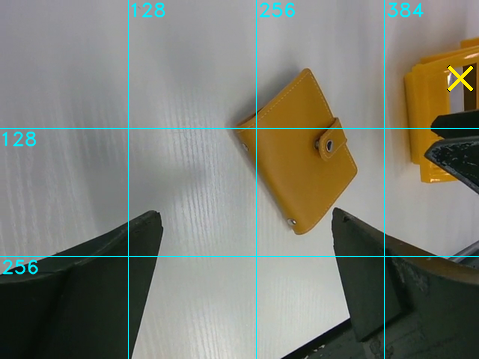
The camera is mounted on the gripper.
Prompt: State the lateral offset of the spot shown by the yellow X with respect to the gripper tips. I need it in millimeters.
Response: 238 mm to the right

